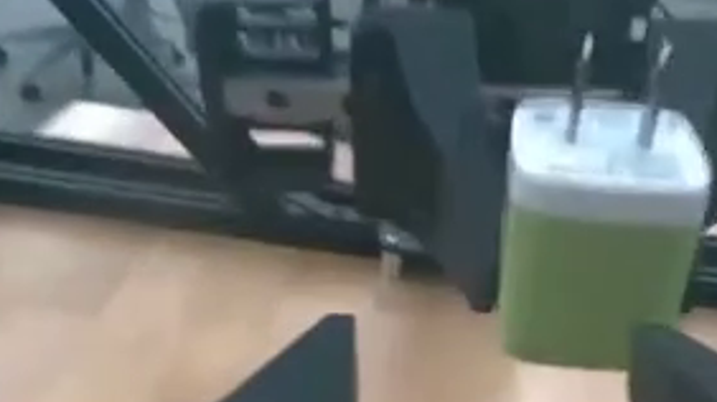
Would you say the cube located at (x=608, y=258) sits under 0.058 m away from the camera? Reply YES or NO.
Answer:
NO
how far away is the cube located at (x=608, y=258) from pixel (x=202, y=342)
(in m)
Answer:
0.352 m
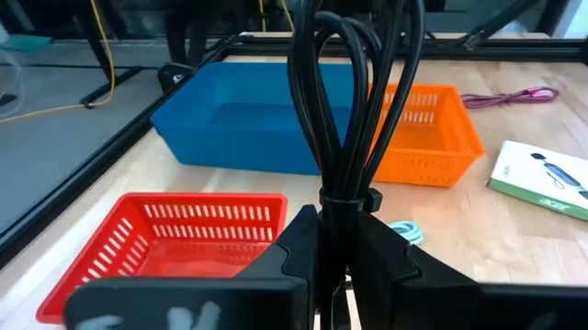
Would you say pixel (x=354, y=228) sits under 0.036 m away from the camera? Reply YES or NO.
Answer:
NO
how far away is pixel (x=346, y=116) from pixel (x=144, y=195)
(in m)
Answer:
0.296 m
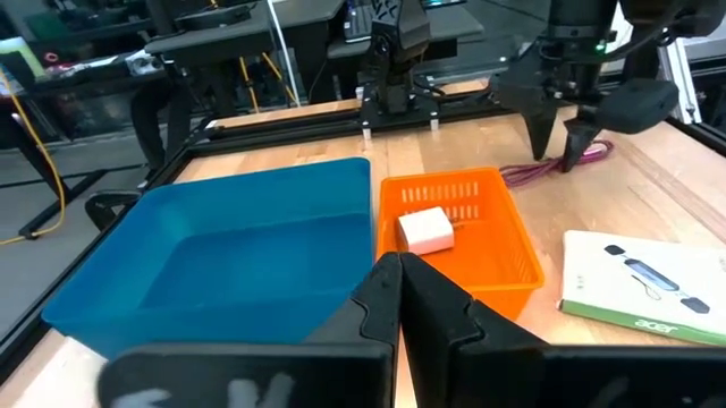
Would you say the blue bin located at (x=214, y=255) sits under 0.7 m away from the camera? Reply YES or NO.
Answer:
YES
how far away is pixel (x=318, y=17) from pixel (x=135, y=28)
(in m)
Answer:
2.789 m
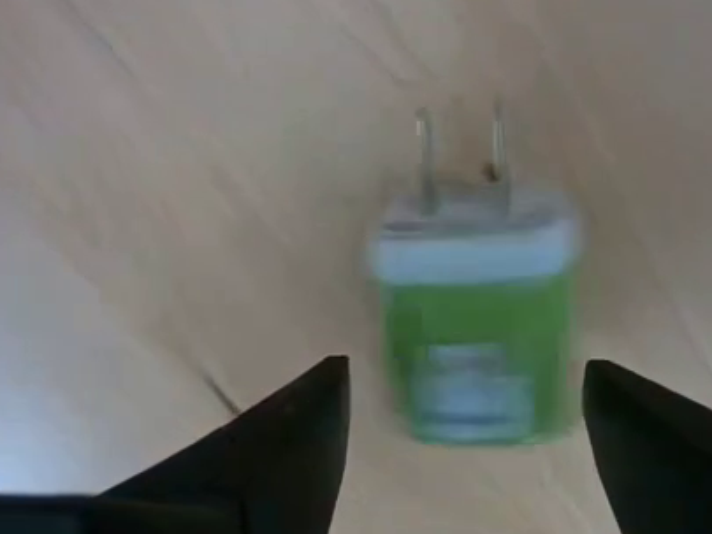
Would you say the green-and-white plug charger located at (x=473, y=327) sits under 0.2 m away from the camera? Reply YES or NO.
Answer:
YES
how far away is the green-and-white plug charger located at (x=473, y=327) from pixel (x=67, y=348)
(in m)
Answer:
0.110 m
